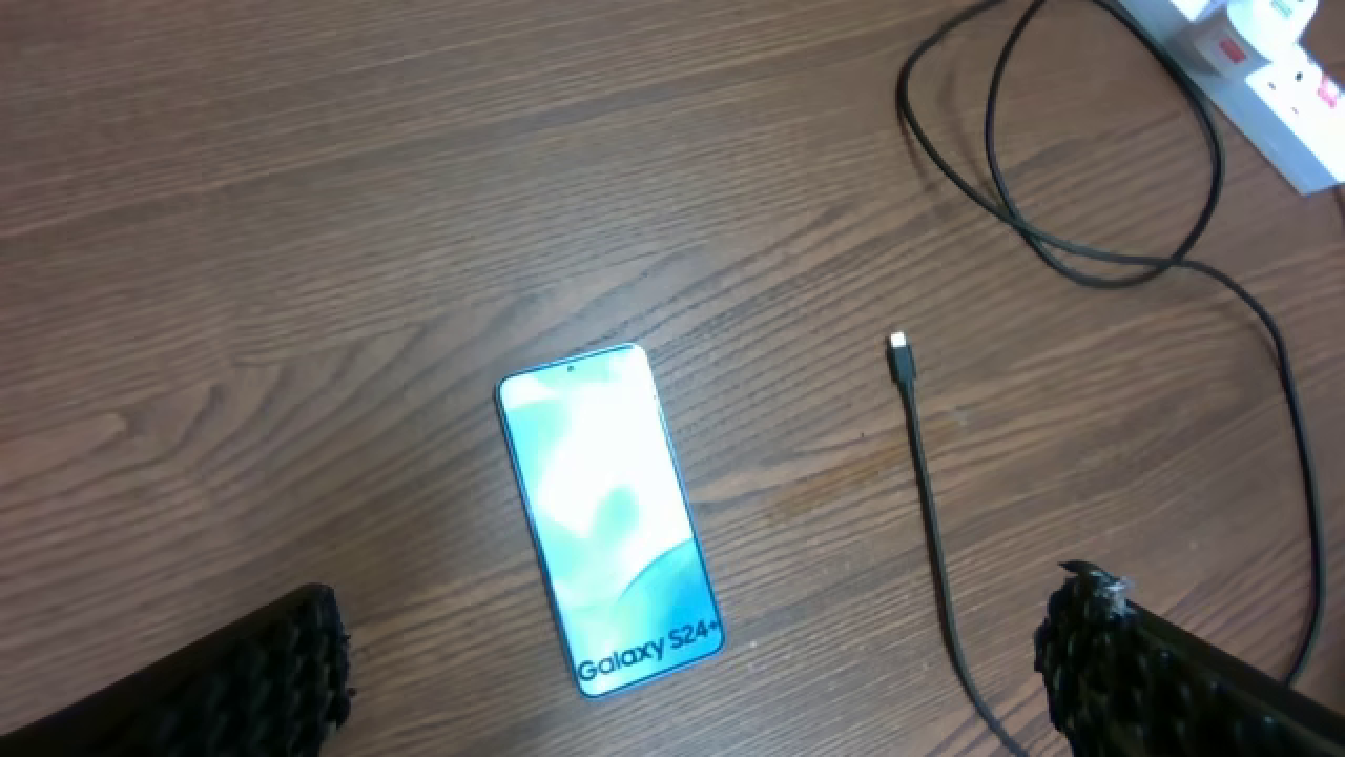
Q: When passing the phone over to the socket, does the object travel rightward in the photo?
A: yes
Q: Suppose a fan blew on the socket from the side that faces away from the centre of the picture. Which way would it get pushed, left or right?
A: left
